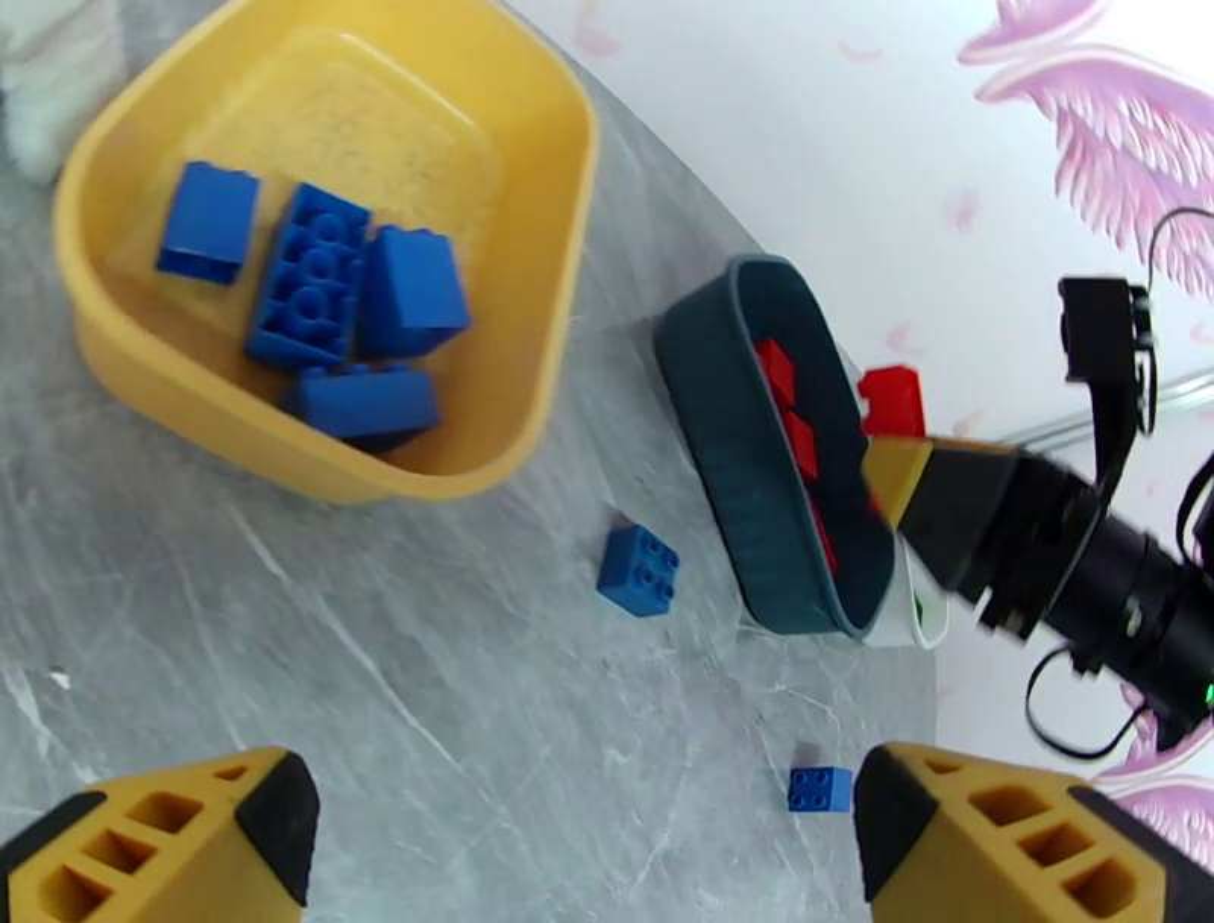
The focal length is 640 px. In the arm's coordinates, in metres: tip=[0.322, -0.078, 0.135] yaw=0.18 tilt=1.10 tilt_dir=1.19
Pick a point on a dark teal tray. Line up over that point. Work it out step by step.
Dark teal tray: pixel (761, 299)
Where the gripper would land: (298, 735)
Error right in the image: about 0.277 m
Error up in the image: about 0.294 m
Image right, in the arm's axes = (cos(yaw), sin(yaw)) = (cos(0.18), sin(0.18)) = (0.984, 0.179)
Image up, in the arm's axes = (-sin(yaw), cos(yaw)) = (-0.179, 0.984)
Move = error right * image right + error up * image up = 0.277 * (0.984, 0.179) + 0.294 * (-0.179, 0.984) = (0.220, 0.339) m
New position = tip + move = (0.322, -0.078) + (0.220, 0.339) = (0.542, 0.261) m
Length of the move = sqrt(0.220^2 + 0.339^2) = 0.404 m
Lined up already (within 0.02 m)? 0.404 >= 0.02, so no
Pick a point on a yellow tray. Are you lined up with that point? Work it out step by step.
Yellow tray: pixel (427, 110)
Where the gripper would land: (298, 735)
Error right in the image: about 0.005 m
Error up in the image: about 0.286 m
Image right, in the arm's axes = (cos(yaw), sin(yaw)) = (cos(0.18), sin(0.18)) = (0.984, 0.179)
Image up, in the arm's axes = (-sin(yaw), cos(yaw)) = (-0.179, 0.984)
Move = error right * image right + error up * image up = 0.005 * (0.984, 0.179) + 0.286 * (-0.179, 0.984) = (-0.046, 0.282) m
New position = tip + move = (0.322, -0.078) + (-0.046, 0.282) = (0.276, 0.204) m
Length of the move = sqrt((-0.046)^2 + 0.282^2) = 0.286 m
Lined up (within 0.02 m)? 0.286 >= 0.02, so no
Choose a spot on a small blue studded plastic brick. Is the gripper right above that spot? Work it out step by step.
Small blue studded plastic brick: pixel (208, 233)
Where the gripper would land: (298, 735)
Error right in the image: about -0.068 m
Error up in the image: about 0.147 m
Image right, in the arm's axes = (cos(yaw), sin(yaw)) = (cos(0.18), sin(0.18)) = (0.984, 0.179)
Image up, in the arm's axes = (-sin(yaw), cos(yaw)) = (-0.179, 0.984)
Move = error right * image right + error up * image up = -0.068 * (0.984, 0.179) + 0.147 * (-0.179, 0.984) = (-0.093, 0.132) m
New position = tip + move = (0.322, -0.078) + (-0.093, 0.132) = (0.229, 0.054) m
Length of the move = sqrt((-0.093)^2 + 0.132^2) = 0.161 m
Lined up (within 0.02 m)? 0.161 >= 0.02, so no
